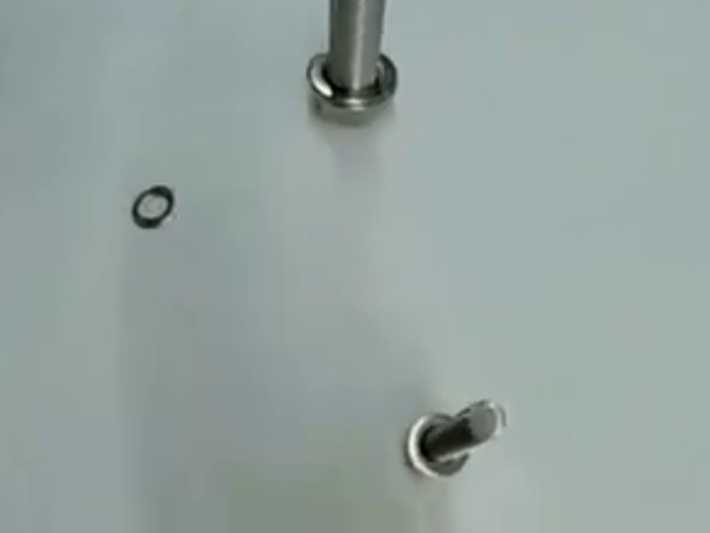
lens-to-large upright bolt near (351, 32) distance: 176 millimeters
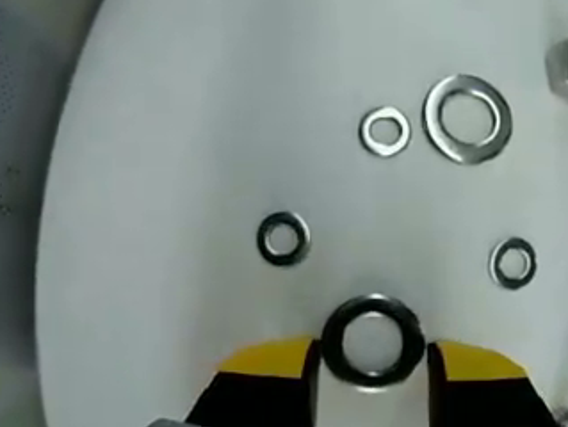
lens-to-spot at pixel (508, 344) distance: 116 millimeters
